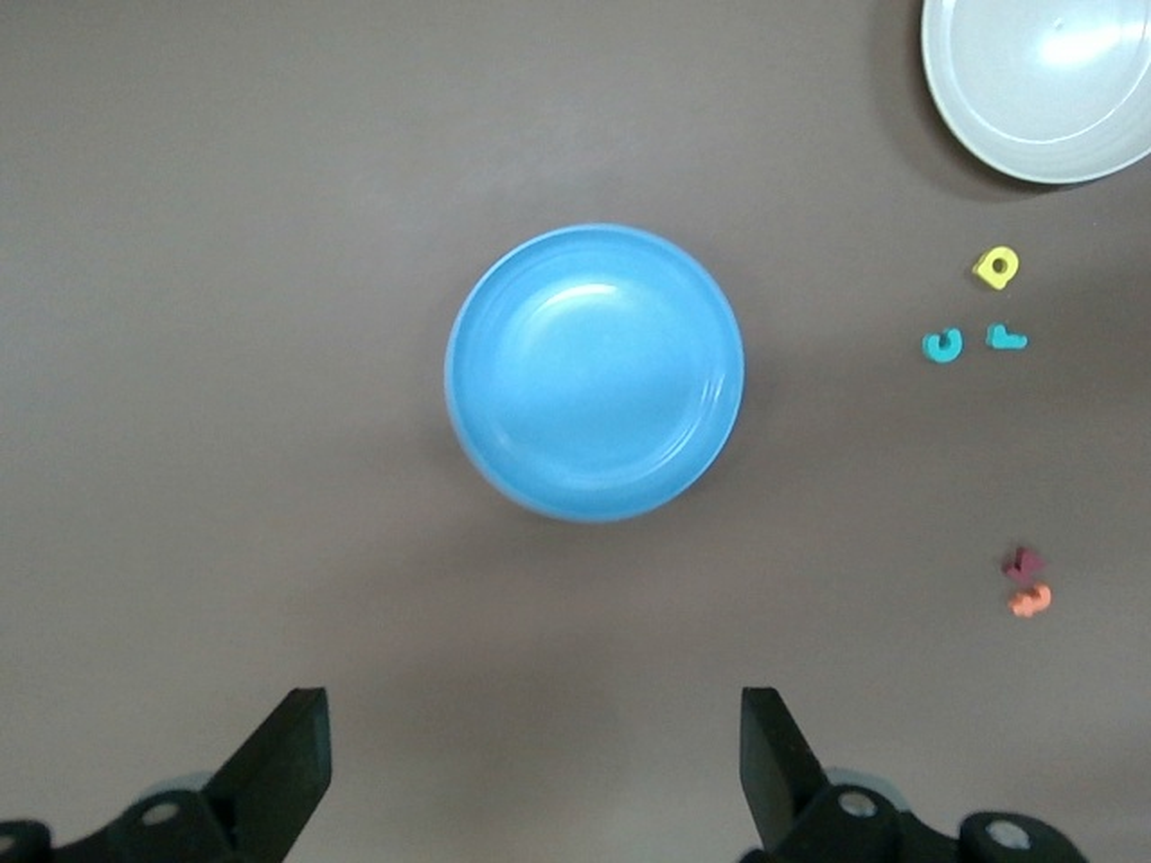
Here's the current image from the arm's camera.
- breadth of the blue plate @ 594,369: 19.9cm
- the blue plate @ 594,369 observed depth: 47.8cm
